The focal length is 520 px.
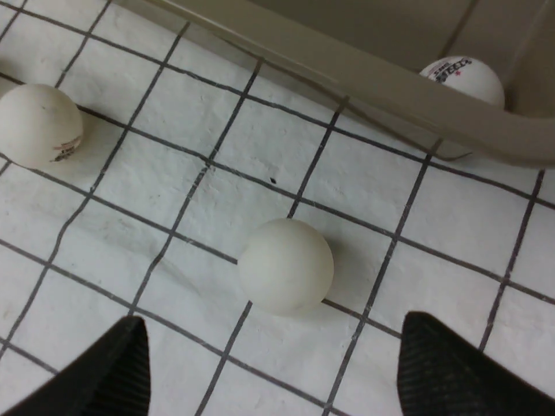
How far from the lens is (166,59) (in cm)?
28.0

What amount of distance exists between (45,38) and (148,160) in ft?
0.33

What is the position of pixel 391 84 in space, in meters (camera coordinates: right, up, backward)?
(0.035, 0.038, -0.166)

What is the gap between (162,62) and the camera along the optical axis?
0.28 m

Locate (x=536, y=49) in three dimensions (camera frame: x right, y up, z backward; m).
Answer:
(0.123, 0.075, -0.257)

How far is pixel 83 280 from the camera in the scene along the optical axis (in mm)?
243

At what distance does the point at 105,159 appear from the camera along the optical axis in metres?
0.26

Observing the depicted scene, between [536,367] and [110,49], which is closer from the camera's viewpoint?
[536,367]

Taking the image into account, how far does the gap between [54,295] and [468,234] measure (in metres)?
0.19

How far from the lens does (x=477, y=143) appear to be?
0.521ft

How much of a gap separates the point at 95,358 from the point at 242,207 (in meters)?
0.16

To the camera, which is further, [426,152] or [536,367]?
[426,152]

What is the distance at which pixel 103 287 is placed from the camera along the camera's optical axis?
0.24m

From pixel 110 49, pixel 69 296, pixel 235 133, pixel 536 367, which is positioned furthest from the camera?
pixel 110 49

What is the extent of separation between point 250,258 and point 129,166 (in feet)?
0.30

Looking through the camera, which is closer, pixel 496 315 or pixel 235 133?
pixel 496 315

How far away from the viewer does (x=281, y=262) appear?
206 mm

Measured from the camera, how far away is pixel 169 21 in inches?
10.51

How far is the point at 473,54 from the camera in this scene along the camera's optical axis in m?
0.27

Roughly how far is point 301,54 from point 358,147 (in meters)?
0.09

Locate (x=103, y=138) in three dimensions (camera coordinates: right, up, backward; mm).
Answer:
(-90, 36, -267)

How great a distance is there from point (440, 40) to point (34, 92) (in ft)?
0.65

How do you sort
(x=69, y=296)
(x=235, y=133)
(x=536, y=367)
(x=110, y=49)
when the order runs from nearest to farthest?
(x=536, y=367) → (x=69, y=296) → (x=235, y=133) → (x=110, y=49)
